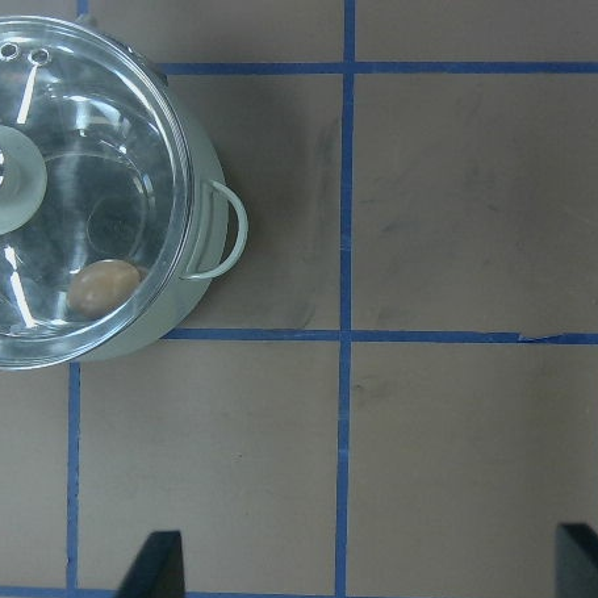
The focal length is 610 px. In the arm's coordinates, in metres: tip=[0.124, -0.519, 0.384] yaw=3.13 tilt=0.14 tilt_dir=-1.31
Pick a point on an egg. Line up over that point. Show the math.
Egg: pixel (107, 283)
Spot straight below the gripper: (350, 399)
Offset right in the image ≈ -0.186 m
Offset up in the image ≈ 0.099 m
Image right, in the arm's axes = (cos(yaw), sin(yaw)) = (cos(3.13), sin(3.13)) = (-1.000, 0.012)
Image up, in the arm's axes = (-sin(yaw), cos(yaw)) = (-0.012, -1.000)
Move = offset right × image right + offset up × image up = -0.186 × (-1.000, 0.012) + 0.099 × (-0.012, -1.000) = (0.185, -0.101) m
New position = tip + move = (0.124, -0.519) + (0.185, -0.101) = (0.309, -0.620) m
Length of the move = √(0.185² + (-0.101)²) = 0.211 m
Already lined up (within 0.02 m)? 0.211 ≥ 0.02, so no
